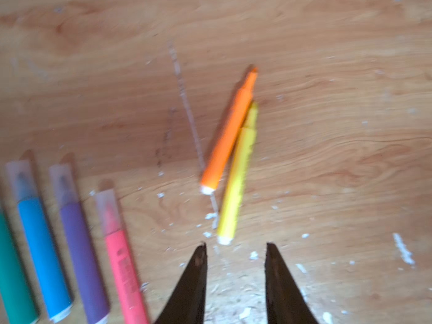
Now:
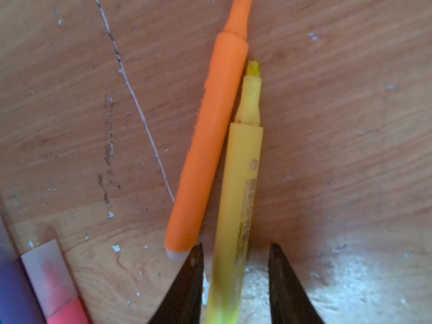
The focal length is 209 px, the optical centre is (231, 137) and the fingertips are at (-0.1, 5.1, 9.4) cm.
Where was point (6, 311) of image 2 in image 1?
[70, 235]
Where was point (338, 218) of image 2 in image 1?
[286, 178]
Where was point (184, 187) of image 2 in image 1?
[216, 155]
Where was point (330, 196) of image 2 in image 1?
[282, 167]
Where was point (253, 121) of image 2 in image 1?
[252, 128]
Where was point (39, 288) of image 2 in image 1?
[96, 220]
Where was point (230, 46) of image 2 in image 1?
[245, 94]
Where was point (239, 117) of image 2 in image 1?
[246, 125]
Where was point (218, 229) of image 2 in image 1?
[231, 178]
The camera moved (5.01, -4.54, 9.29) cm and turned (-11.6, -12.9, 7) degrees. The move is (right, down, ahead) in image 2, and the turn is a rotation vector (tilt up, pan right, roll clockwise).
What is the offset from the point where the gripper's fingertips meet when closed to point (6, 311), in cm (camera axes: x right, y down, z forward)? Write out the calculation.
Same point in image 1: (70, 235)
Lens distortion: small
Without the rotation = (70, 235) rotated by (11.6, 12.9, -7) degrees = (151, 191)
Parallax in x = 151 − 6 = 145 px
Pixels from centre = 151 − 231 = -80 px
Depth = (focal length × move right − pixels from centre × move ahead) ÷ parallax = (209 × 5.01 − (-80) × 9.29) ÷ 145 = (1047.09 − (-743.2)) ÷ 145 = 1790.29 ÷ 145 = 12.3 cm
Right of the camera ≈ -13.3 cm
Down from the camera ≈ 9.6 cm
Offset = (right, down, depth) − fingertips = (-13.3, 9.6, 12.3) − (-0.1, 5.1, 9.4) = (-13.2, 4.5, 2.9) cm
If I closed now, would that point be between the fingertips? no
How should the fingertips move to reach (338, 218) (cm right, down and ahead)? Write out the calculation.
Same point in image 1: (286, 178)
Lens distortion: small
Without the rotation = (286, 178) rotated by (11.6, 12.9, -7) degrees = (342, 126)
Parallax in y = 126 − 218 = -92 px
Pixels from centre = 126 − 137 = -11 px
Depth = (focal length × move down − pixels from centre × move ahead) ÷ parallax = (209 × (-4.54) − (-11) × 9.29) ÷ (-92) = (-948.86 − (-102.19)) ÷ (-92) = -846.67 ÷ (-92) = 9.2 cm
Right of the camera ≈ 4.7 cm
Down from the camera ≈ 3.3 cm
Offset = (right, down, depth) − fingertips = (4.7, 3.3, 9.2) − (-0.1, 5.1, 9.4) = (4.8, -1.8, -0.2) cm
If I closed now, would that point be between the fingertips? maybe
